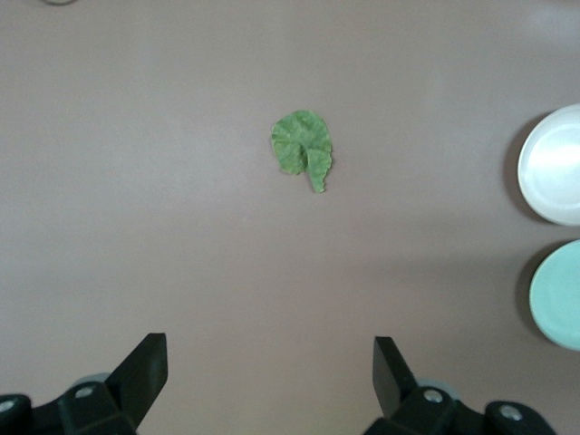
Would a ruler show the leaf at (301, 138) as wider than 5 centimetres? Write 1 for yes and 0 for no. 1
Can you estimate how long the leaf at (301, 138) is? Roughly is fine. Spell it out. fourteen centimetres
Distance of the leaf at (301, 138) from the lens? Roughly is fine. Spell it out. sixty-three centimetres
